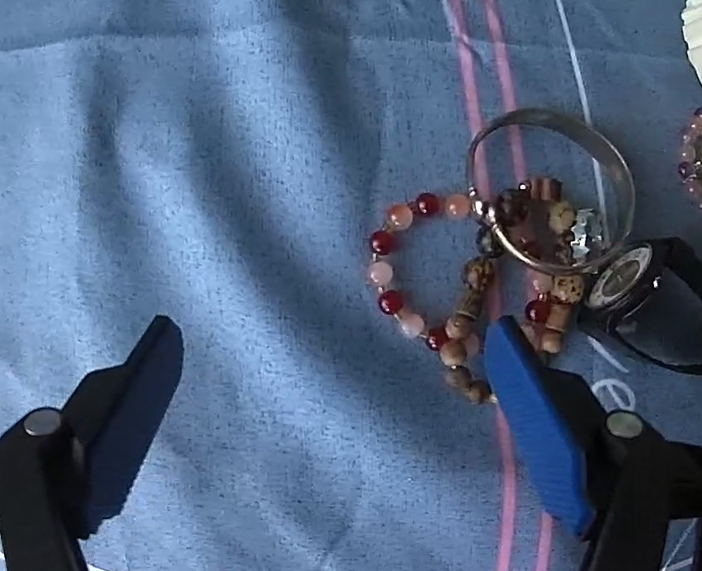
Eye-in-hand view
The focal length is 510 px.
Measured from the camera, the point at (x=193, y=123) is 164 mm away.
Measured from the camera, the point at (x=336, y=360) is 161 mm away.
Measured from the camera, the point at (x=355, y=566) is 159 mm away.
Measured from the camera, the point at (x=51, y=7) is 164 mm away.
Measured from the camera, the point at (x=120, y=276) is 161 mm away.
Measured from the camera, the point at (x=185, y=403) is 160 mm away.
